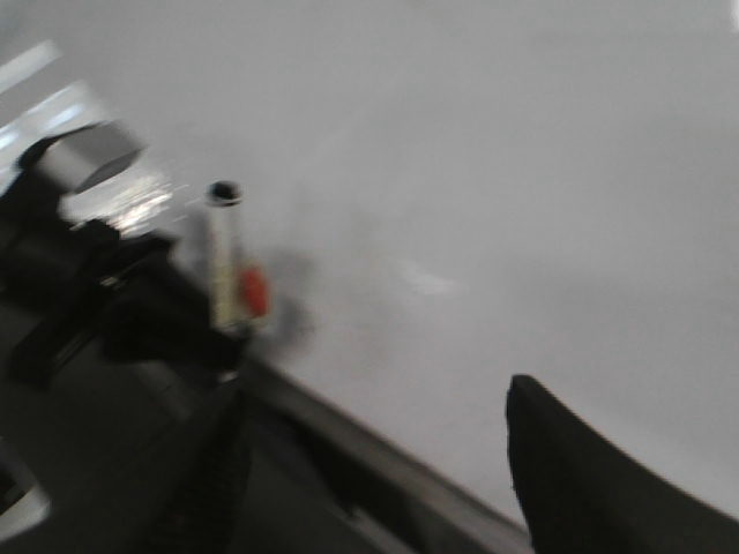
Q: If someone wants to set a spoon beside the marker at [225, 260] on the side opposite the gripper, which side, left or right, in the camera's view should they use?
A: left
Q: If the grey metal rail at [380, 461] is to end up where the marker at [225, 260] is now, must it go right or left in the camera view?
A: left
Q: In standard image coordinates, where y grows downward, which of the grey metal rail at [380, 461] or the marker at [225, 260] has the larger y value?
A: the grey metal rail
